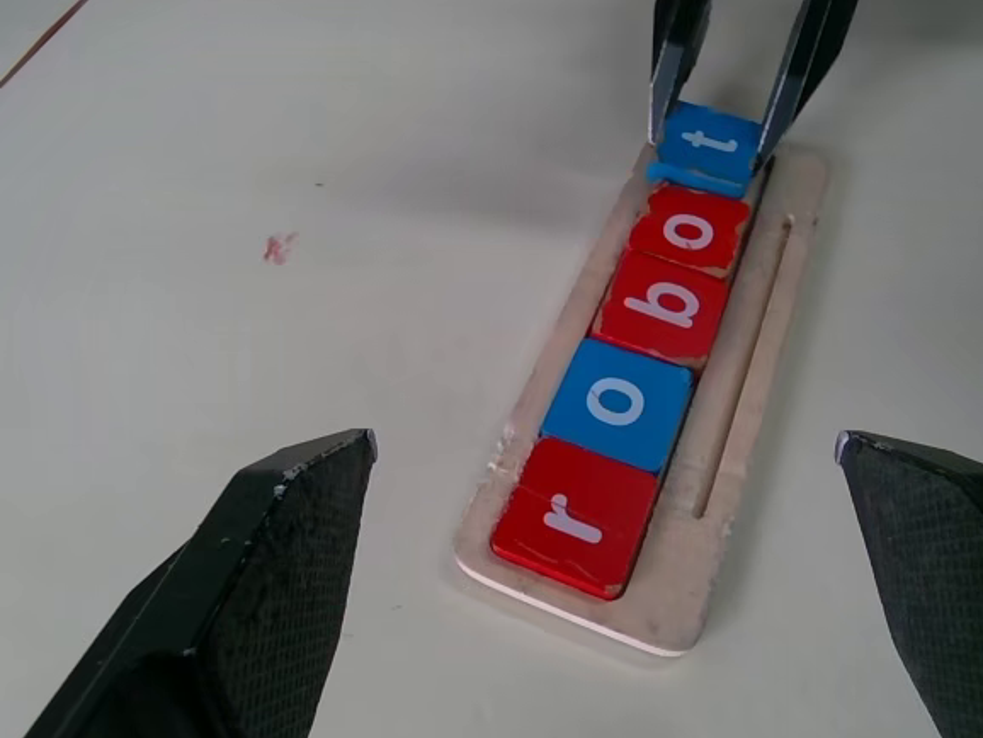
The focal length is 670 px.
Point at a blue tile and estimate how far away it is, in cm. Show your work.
Pixel: (621, 400)
Edges: (561, 383), (678, 424)
Apparent size = √((678 − 561)² + (424 − 383)²) = 124 px
Actual size ≈ 3.1 cm
Depth = focal length × actual size ÷ apparent size = 670 × 3.1 ÷ 124 = 16.8 cm
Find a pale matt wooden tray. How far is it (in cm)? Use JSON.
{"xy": [659, 614], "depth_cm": 14.9}
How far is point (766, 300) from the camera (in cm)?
19.2
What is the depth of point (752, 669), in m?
0.147
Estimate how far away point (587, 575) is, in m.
0.148
